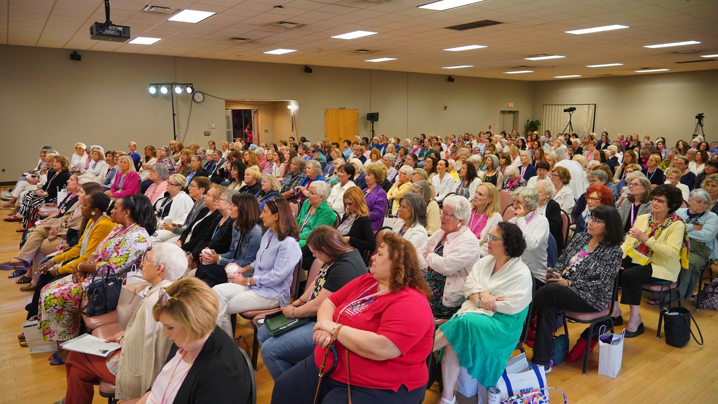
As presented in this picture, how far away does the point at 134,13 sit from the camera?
691 cm

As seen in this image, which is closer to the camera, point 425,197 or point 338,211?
point 425,197

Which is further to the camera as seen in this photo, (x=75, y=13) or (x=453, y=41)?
(x=453, y=41)

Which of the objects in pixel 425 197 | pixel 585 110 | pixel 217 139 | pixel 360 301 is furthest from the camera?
pixel 585 110

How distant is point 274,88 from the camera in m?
15.1

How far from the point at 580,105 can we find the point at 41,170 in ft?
67.8

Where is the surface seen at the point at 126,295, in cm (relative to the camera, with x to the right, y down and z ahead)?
(-141, 57, 281)

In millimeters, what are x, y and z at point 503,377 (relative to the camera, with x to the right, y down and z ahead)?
(823, 994, 2643)

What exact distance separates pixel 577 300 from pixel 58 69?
511 inches

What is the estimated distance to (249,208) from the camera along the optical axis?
369cm

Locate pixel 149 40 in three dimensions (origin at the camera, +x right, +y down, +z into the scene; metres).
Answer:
(-4.36, -3.37, 9.70)

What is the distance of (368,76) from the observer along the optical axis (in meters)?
17.2

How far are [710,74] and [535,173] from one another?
1406 cm

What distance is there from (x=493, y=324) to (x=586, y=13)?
243 inches

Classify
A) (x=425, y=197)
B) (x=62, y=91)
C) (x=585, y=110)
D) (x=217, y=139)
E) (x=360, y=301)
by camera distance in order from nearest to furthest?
(x=360, y=301)
(x=425, y=197)
(x=62, y=91)
(x=217, y=139)
(x=585, y=110)

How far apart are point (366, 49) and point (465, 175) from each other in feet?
19.9

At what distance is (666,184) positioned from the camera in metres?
3.71

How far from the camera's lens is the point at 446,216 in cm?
314

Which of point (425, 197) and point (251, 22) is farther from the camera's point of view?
point (251, 22)

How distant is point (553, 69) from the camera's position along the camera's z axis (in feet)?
52.4

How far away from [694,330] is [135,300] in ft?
14.4

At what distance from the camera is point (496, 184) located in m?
6.75

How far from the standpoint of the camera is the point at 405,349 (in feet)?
6.48
